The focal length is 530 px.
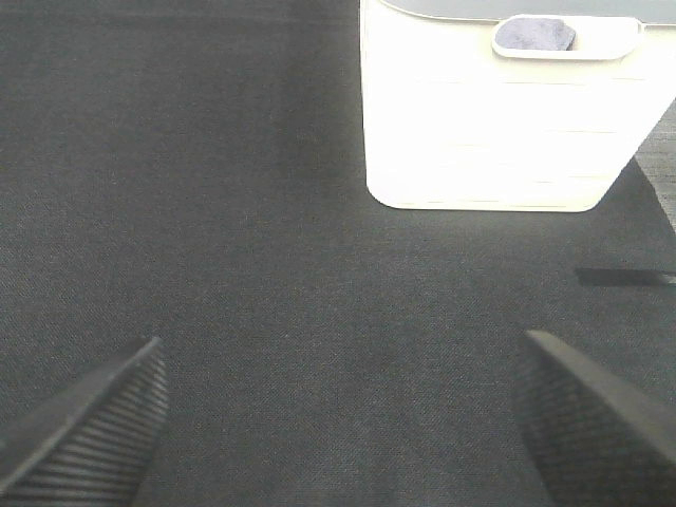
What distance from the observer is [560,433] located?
0.332 feet

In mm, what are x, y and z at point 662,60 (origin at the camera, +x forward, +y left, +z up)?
(348, -212, 114)

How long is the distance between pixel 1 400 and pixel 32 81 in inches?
14.82

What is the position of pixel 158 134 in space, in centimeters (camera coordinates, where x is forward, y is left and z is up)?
(53.8, 18.1, 10.2)

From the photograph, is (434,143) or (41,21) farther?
(41,21)

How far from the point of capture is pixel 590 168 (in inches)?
17.11

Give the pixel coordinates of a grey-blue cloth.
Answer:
(533, 35)

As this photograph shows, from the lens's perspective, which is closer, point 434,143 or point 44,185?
point 434,143

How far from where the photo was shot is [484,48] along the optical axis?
1.116 feet

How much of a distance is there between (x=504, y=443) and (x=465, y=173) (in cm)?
20.8

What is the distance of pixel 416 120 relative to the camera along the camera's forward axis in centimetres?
39.4

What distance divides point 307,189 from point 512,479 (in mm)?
288

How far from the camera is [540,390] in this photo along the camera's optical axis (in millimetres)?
109

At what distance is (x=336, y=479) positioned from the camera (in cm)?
33.4

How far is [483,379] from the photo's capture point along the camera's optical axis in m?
0.38

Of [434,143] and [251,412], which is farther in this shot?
[434,143]

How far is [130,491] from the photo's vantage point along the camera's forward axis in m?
0.10

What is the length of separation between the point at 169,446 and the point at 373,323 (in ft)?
0.54
